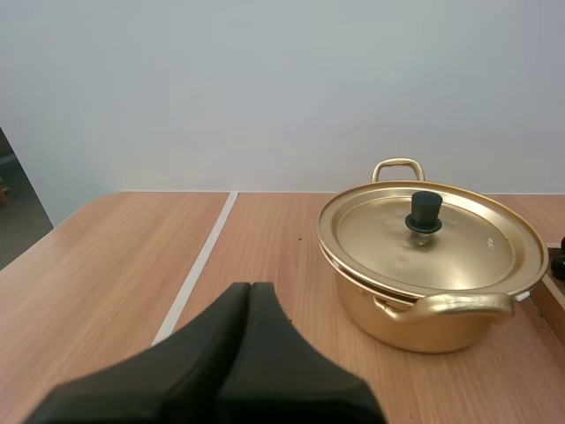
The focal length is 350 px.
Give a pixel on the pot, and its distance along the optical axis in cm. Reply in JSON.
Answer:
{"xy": [430, 265], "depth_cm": 23.8}

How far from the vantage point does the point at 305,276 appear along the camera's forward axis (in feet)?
1.13

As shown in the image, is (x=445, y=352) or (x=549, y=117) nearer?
(x=445, y=352)

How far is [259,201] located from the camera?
484 mm

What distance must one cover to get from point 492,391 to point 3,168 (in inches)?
139.68

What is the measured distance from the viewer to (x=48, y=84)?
45.4 cm

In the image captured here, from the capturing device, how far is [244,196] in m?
0.50

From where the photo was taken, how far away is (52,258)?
0.39 metres

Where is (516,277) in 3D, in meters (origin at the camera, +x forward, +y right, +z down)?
(0.222, 0.148, 0.043)

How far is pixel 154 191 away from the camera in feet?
1.74

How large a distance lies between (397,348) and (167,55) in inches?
16.11

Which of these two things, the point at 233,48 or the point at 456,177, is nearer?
the point at 233,48

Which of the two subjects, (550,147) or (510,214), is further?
(550,147)

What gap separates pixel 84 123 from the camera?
1.576ft

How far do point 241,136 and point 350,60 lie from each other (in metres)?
0.17

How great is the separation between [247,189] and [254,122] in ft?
0.34

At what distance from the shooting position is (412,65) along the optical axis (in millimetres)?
398

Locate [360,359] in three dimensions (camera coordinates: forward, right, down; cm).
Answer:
(25.9, 5.4, 11.2)
